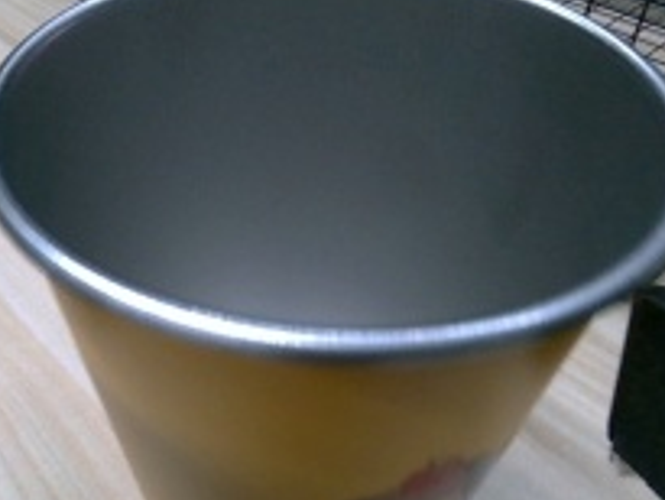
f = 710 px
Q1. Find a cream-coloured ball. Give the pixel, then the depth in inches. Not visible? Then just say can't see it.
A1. can't see it

